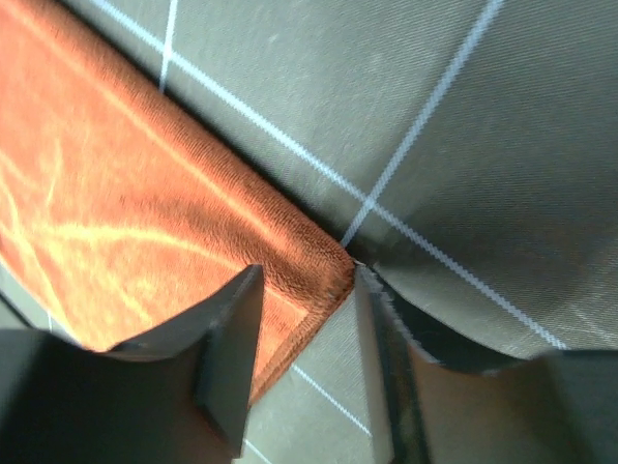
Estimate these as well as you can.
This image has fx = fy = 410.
Q: Camera distance of the spot at pixel (378, 308), in centimetres? Number only.
A: 10.3
Q: What distance is the spot at pixel (591, 254) from the camera at, in centimetres? Number only.
A: 11.3
Q: Let me know the depth of the spot at pixel (359, 264). (in centimetres) Number only.
A: 15.8
